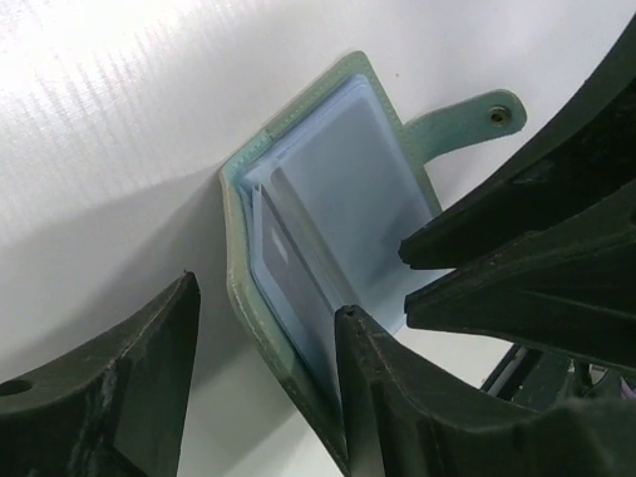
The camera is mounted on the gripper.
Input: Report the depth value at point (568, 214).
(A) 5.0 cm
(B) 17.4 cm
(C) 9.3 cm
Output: B
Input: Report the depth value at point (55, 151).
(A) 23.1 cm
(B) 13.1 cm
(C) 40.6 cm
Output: B
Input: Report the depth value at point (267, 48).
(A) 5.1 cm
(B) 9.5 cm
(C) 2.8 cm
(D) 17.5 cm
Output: D
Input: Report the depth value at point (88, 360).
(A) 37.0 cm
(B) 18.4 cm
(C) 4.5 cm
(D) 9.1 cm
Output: D
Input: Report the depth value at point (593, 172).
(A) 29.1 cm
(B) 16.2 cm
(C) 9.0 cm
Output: B
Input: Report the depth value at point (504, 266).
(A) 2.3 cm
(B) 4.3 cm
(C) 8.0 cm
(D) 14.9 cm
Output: D
